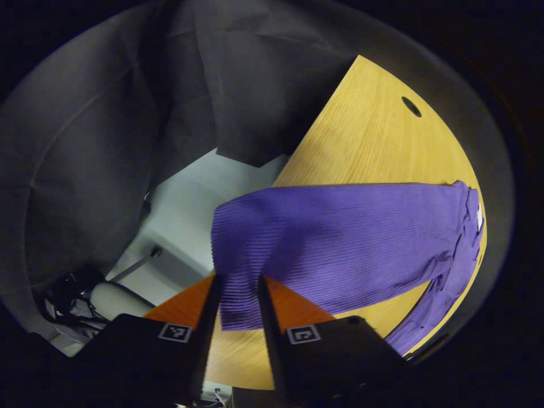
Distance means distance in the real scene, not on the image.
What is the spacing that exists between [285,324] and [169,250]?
3.180 ft

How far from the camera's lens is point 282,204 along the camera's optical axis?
160 millimetres

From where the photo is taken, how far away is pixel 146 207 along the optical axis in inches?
32.41

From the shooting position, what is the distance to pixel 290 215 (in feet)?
0.521

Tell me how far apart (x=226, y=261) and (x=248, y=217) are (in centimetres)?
4.8

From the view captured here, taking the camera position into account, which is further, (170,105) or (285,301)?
(170,105)

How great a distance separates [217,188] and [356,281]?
0.940 meters

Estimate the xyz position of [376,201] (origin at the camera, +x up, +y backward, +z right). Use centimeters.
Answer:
(0.4, -17.2, 11.3)

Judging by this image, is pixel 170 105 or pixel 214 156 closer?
pixel 170 105

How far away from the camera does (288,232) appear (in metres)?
0.156

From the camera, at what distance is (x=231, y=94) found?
0.586m

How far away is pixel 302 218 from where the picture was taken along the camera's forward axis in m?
0.160

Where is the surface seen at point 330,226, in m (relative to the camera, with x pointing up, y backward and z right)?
(-0.024, -0.161, 0.054)

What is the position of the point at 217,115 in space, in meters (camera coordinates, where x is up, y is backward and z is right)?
(0.464, -0.710, -0.231)

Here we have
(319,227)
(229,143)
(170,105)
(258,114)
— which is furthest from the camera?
(229,143)

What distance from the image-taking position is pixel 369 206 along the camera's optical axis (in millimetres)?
170

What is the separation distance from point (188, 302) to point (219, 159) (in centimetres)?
105.0

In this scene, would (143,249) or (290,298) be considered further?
(143,249)

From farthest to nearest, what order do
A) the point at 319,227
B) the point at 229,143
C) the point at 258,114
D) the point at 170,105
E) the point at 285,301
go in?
the point at 229,143 > the point at 258,114 > the point at 170,105 > the point at 319,227 > the point at 285,301

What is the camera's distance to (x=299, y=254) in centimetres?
15.3

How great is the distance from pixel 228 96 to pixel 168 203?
2.384 feet

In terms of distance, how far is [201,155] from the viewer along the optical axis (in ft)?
3.202

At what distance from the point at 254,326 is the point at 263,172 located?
0.988m
